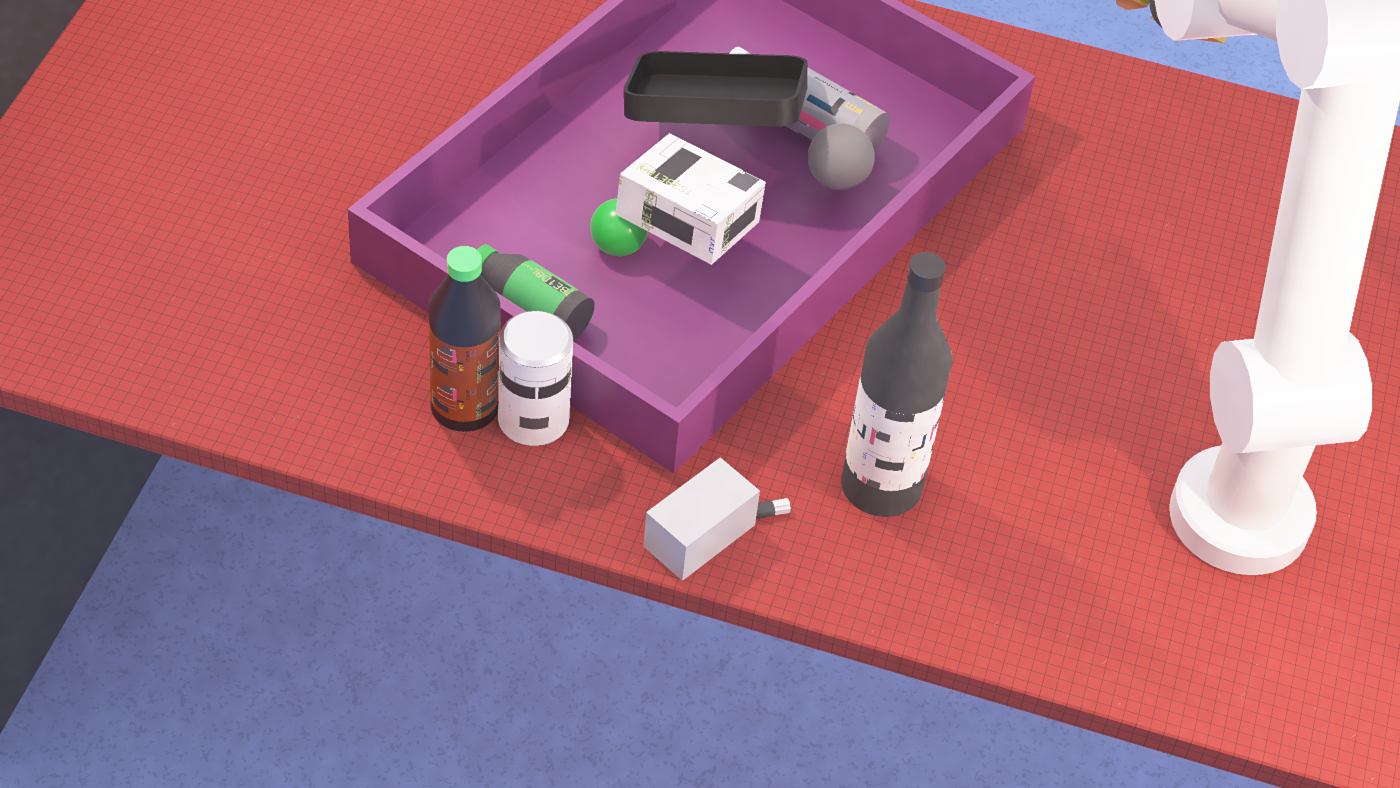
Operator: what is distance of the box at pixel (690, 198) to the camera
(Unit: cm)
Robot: 237
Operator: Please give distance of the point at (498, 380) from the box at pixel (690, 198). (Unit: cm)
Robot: 26
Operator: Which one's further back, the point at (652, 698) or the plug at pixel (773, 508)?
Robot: point at (652, 698)
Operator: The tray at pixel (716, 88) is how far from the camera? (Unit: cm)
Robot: 252
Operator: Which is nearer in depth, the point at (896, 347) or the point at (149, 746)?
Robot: point at (896, 347)
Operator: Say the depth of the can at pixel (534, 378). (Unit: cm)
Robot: 223
